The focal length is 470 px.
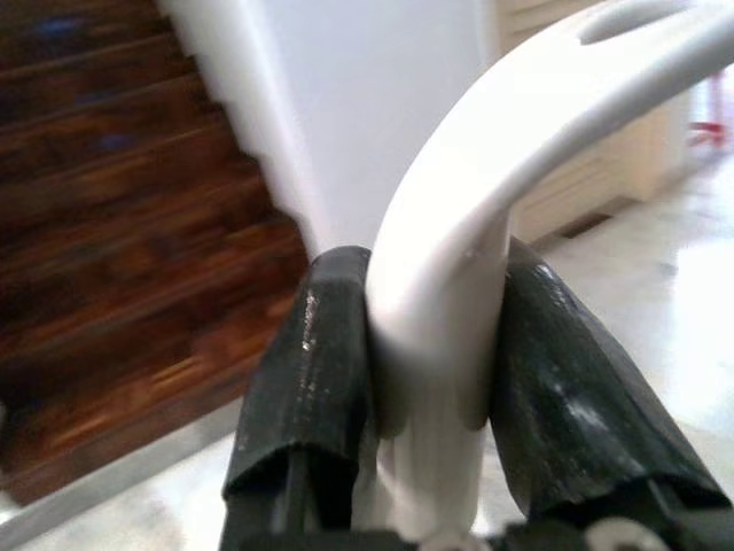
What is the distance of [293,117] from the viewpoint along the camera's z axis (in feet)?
3.267

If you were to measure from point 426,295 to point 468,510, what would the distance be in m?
0.059

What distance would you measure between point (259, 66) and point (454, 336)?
1074mm

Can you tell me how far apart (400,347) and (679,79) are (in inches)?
2.71

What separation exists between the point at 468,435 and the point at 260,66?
1060mm

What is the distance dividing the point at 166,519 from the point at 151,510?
0.051 m

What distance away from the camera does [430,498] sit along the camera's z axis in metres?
0.088

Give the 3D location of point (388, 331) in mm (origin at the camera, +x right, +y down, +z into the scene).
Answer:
(3, 9, 66)

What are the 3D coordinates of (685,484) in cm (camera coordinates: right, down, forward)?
(5.6, 3.9, 8.3)

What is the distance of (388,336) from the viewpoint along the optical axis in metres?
0.067

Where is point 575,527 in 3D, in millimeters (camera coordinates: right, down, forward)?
(38, 48, 85)

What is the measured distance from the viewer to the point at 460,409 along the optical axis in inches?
2.86

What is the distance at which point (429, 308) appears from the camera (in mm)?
61

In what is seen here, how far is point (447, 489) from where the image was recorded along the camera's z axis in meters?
0.087

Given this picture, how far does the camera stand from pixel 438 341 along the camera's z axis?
0.064 metres

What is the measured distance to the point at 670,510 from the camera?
8.0 cm

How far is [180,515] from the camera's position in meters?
0.990
